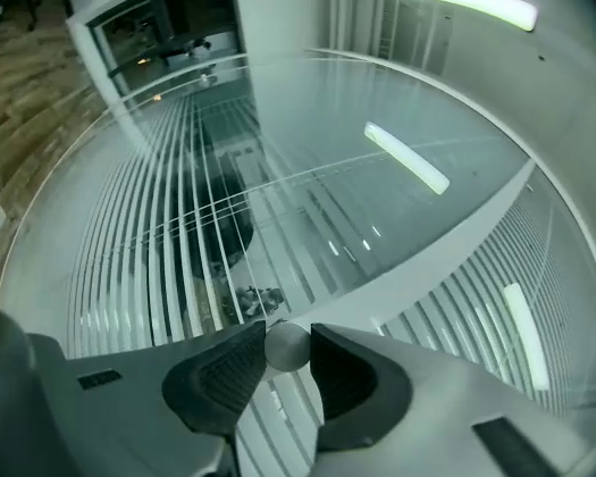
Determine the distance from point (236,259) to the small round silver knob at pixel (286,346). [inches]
About 4.0 inches.
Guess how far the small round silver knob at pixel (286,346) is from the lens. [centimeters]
About 10.0 centimeters.
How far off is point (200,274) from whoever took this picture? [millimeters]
About 161 millimeters.
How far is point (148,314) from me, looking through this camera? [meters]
About 0.136 meters.
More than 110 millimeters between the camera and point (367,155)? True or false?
True.
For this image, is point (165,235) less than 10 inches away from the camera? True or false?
True.
